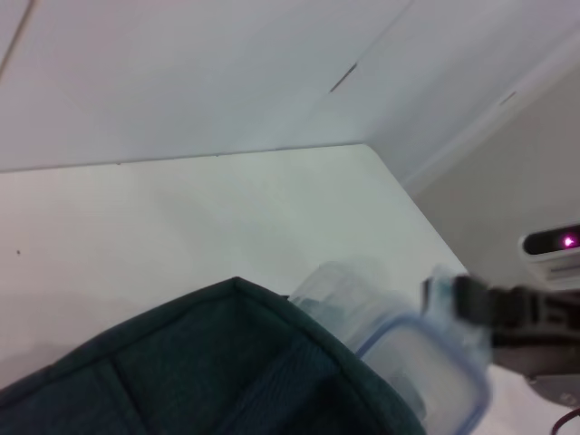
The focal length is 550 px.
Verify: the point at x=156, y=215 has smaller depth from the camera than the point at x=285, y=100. yes
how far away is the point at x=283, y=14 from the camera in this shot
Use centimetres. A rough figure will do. About 44 cm.
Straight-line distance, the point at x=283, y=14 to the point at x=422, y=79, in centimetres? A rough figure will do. They're about 38 cm apart.
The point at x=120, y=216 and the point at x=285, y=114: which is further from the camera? The point at x=285, y=114 is the more distant one.
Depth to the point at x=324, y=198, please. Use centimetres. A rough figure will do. It's about 69 cm away.
